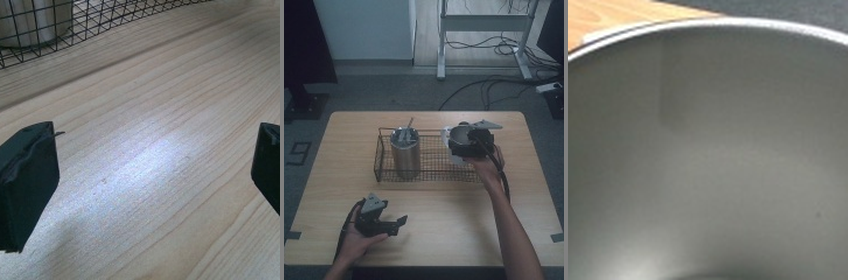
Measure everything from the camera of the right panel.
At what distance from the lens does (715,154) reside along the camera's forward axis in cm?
10.6

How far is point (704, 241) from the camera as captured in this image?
11.6 cm

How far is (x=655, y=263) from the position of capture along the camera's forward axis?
0.377ft

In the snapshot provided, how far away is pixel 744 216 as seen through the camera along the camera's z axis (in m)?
0.112

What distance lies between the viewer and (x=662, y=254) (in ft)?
0.377

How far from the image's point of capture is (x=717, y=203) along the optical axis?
11.2 cm

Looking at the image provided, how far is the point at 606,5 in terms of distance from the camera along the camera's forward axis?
43.2 centimetres

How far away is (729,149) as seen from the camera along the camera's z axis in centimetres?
10.6

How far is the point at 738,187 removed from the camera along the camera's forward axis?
10.9cm
